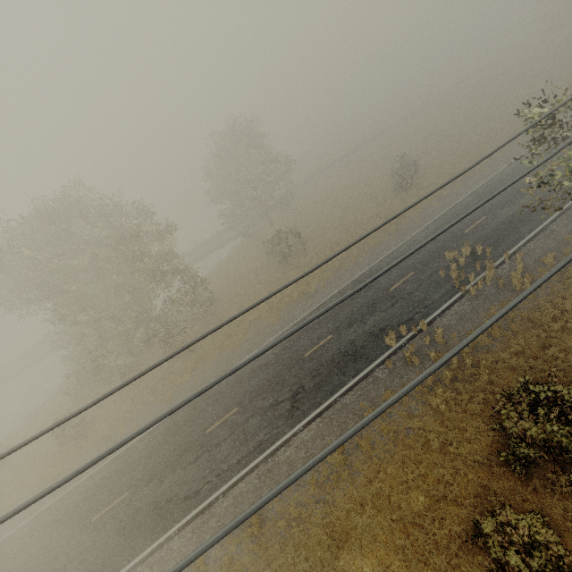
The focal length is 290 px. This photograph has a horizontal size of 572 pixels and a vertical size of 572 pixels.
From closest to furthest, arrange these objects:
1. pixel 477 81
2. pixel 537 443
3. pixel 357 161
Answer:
pixel 537 443, pixel 357 161, pixel 477 81

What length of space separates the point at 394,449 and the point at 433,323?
7.36 metres

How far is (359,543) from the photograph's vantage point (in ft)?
34.5

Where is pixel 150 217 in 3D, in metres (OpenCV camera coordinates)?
(-10.54, -5.32, 22.27)

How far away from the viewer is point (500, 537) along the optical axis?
7.91 meters

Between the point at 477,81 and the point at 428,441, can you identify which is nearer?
the point at 428,441

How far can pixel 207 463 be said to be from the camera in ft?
50.6

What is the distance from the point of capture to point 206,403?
62.1 feet

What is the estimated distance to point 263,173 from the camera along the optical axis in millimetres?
33500

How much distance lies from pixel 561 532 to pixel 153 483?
58.0ft

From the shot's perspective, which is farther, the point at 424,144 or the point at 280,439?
the point at 424,144

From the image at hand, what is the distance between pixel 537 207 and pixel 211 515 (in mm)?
27151

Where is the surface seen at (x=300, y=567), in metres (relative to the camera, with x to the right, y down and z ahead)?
(0.54, 10.33, 10.48)

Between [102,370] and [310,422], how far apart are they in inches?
704

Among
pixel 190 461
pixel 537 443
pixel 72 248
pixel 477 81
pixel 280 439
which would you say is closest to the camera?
pixel 537 443

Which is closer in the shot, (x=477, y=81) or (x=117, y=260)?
(x=117, y=260)

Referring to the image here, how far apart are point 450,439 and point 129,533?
16.0 m
